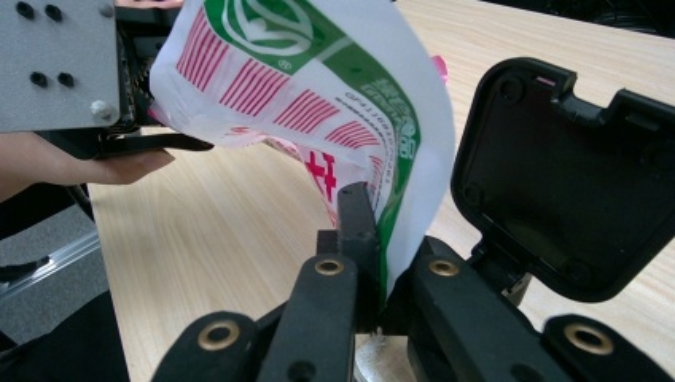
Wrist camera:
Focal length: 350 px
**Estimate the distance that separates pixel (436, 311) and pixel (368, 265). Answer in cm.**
2.3 cm

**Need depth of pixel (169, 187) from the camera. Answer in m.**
0.359 m

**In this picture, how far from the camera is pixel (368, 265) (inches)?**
3.2 in

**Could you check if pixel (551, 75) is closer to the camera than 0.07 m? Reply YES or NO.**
NO

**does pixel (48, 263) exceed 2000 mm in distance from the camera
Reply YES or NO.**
NO

